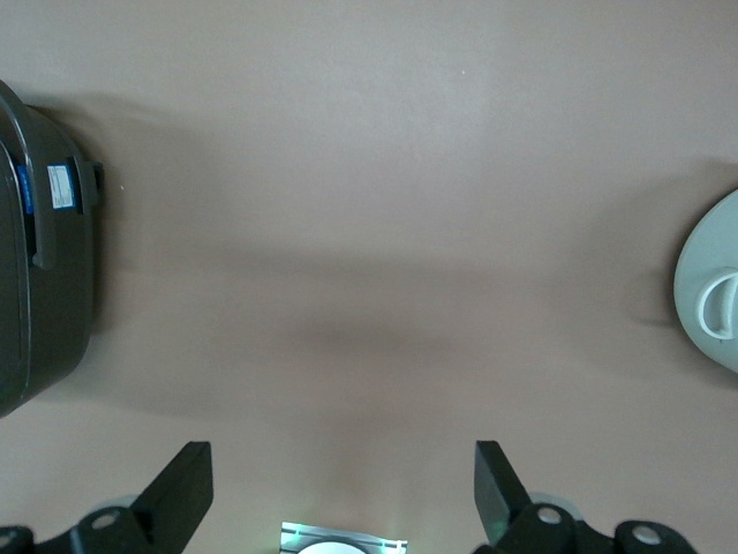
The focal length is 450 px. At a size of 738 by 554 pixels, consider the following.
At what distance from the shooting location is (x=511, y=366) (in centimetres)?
59.9

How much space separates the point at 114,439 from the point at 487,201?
24.77 inches

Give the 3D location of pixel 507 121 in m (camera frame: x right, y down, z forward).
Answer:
(0.159, -0.189, 0.524)

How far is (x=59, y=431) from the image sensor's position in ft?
2.16

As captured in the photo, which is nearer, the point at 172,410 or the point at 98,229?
the point at 98,229

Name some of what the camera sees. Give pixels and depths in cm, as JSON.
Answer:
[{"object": "large black cooker", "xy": [40, 247], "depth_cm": 44.0}]

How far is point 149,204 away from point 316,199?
0.710ft

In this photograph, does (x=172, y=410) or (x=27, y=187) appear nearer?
(x=27, y=187)

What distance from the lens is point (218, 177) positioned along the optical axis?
0.56m

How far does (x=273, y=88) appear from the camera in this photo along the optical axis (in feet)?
1.73

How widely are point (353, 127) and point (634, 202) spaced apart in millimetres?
353

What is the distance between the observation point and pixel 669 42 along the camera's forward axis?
49.5cm

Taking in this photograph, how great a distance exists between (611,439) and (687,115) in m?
0.42

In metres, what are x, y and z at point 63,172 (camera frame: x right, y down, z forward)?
(-0.331, -0.117, 0.475)

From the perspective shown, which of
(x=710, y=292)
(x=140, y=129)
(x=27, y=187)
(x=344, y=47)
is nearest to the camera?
(x=27, y=187)

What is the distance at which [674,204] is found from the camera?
53.7 cm

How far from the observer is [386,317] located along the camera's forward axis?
1.936 feet

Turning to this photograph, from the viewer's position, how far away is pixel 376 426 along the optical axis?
0.63 metres
